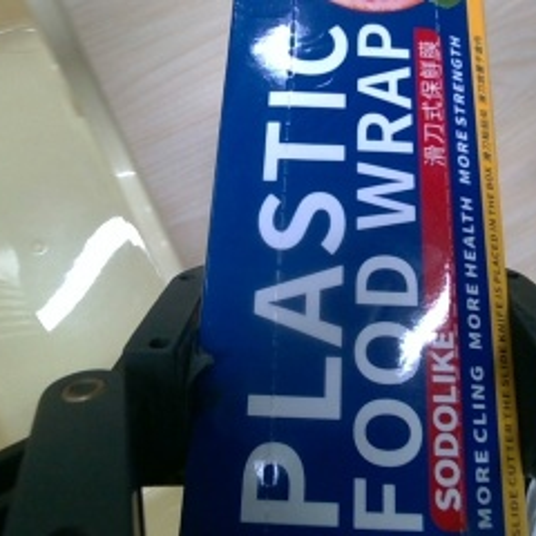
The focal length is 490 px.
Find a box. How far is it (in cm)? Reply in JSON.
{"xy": [353, 441], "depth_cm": 7.9}
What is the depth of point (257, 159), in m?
0.093
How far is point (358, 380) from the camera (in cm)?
8.2
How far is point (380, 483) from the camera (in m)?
0.077
